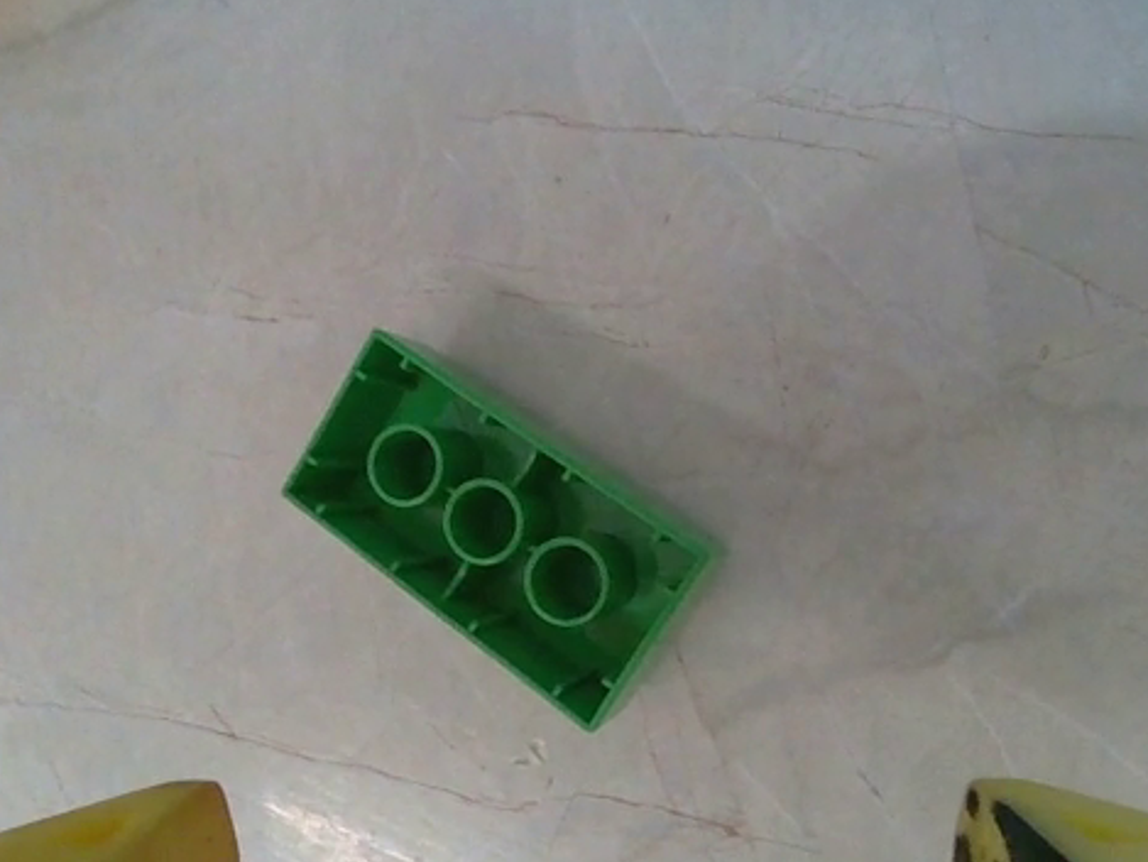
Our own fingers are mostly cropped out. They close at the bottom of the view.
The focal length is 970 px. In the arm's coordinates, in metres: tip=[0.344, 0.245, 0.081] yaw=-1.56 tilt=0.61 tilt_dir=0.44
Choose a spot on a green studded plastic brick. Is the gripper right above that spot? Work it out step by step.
Green studded plastic brick: pixel (500, 527)
Spot straight below the gripper: (707, 718)
Gap right in the image ≈ -0.031 m
Gap up in the image ≈ 0.031 m
Image right, in the arm's axes = (cos(yaw), sin(yaw)) = (cos(-1.56), sin(-1.56)) = (0.011, -1.000)
Image up, in the arm's axes = (-sin(yaw), cos(yaw)) = (1.000, 0.011)
Move = gap right × image right + gap up × image up = -0.031 × (0.011, -1.000) + 0.031 × (1.000, 0.011) = (0.031, 0.031) m
Target = tip + move = (0.344, 0.245) + (0.031, 0.031) = (0.375, 0.276) m
Length of the move = √(0.031² + 0.031²) = 0.044 m
Lined up (within 0.02 m)? 0.044 ≥ 0.02, so no
